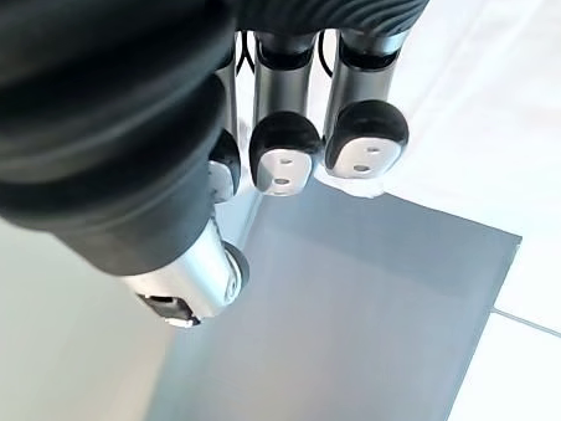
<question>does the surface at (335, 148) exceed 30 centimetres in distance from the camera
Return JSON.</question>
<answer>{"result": false}</answer>
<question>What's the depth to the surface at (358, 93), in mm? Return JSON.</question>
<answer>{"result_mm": 127}</answer>
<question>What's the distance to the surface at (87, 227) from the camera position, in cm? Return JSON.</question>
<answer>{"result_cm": 6.0}</answer>
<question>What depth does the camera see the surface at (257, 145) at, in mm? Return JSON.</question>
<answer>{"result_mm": 133}</answer>
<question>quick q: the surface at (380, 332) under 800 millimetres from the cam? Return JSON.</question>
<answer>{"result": false}</answer>
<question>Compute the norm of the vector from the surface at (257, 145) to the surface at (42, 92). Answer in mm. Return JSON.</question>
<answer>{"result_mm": 91}</answer>
